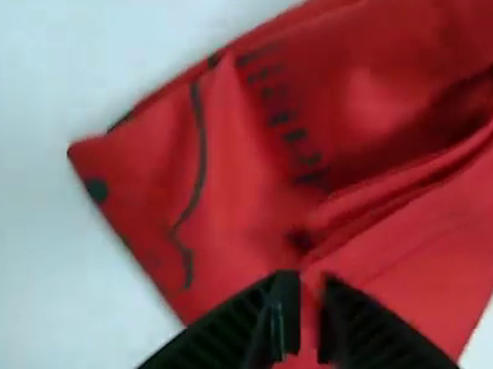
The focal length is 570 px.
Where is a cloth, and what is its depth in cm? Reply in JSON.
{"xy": [385, 139], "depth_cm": 18.5}
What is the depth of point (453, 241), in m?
0.195
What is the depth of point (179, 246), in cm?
20.8
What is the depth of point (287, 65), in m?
0.186
